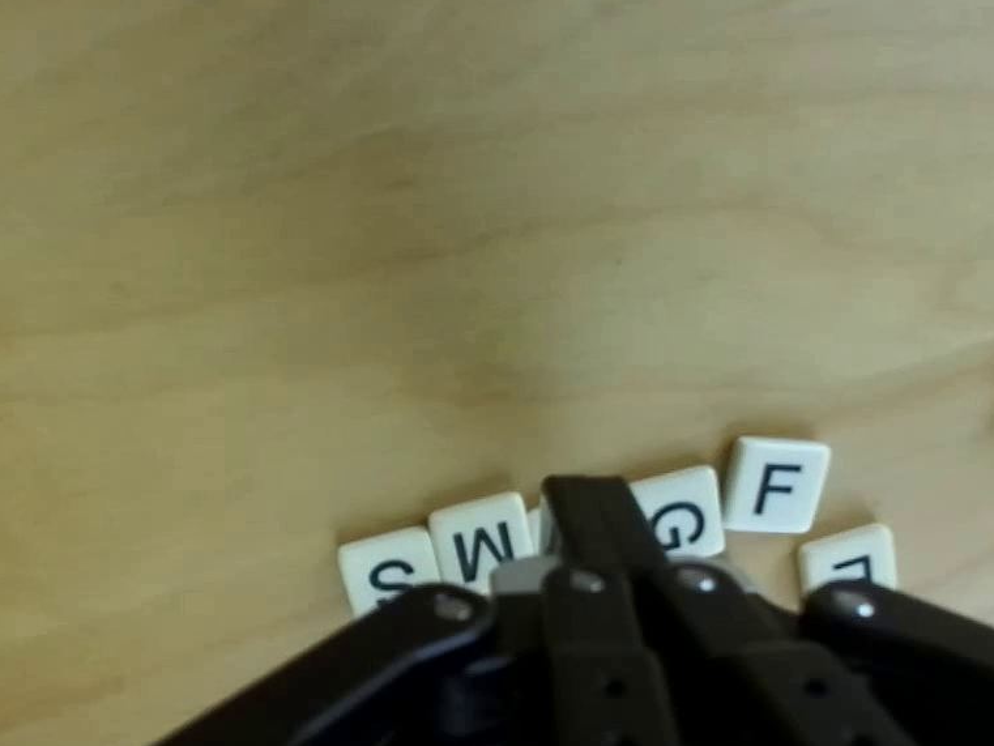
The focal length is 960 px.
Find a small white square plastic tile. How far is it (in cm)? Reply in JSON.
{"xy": [850, 555], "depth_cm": 19.8}
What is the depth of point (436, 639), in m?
0.114
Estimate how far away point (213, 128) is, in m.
0.155
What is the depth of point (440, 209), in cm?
16.4
